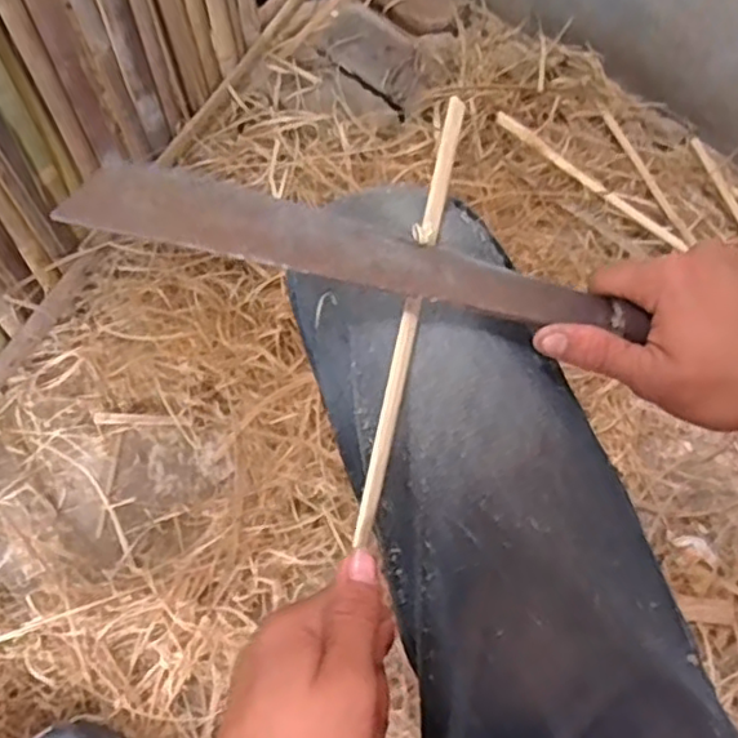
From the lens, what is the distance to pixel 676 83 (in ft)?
3.66

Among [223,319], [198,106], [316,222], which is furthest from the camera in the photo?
[198,106]

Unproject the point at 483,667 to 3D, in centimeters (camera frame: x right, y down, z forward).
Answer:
(5.9, 15.5, 39.5)

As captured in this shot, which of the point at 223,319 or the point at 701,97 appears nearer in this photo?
the point at 223,319

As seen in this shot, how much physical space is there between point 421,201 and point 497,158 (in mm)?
712

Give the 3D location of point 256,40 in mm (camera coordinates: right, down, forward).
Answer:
(-162, -474, 1125)

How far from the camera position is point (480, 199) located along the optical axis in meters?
1.03

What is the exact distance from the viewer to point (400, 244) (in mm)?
394

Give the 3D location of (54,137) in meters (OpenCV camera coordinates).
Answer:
(-0.334, -0.247, 0.837)

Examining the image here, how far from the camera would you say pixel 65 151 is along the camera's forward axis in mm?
855

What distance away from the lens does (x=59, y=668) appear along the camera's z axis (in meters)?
0.76

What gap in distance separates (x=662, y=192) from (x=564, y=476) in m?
0.79

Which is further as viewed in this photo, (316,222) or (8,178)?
(8,178)

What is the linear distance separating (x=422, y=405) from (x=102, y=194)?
0.18 meters

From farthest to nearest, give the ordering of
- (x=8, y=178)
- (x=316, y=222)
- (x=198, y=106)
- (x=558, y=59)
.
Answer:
(x=558, y=59), (x=198, y=106), (x=8, y=178), (x=316, y=222)

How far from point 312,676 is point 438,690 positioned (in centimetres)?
15.4

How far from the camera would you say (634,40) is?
1.12 m

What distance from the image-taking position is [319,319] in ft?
1.38

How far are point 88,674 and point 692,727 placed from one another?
1.955 feet

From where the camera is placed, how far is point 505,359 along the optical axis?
15.62 inches

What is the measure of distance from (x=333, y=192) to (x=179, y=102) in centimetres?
23.3

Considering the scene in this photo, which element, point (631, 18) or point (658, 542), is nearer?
point (658, 542)

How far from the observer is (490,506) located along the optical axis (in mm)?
377
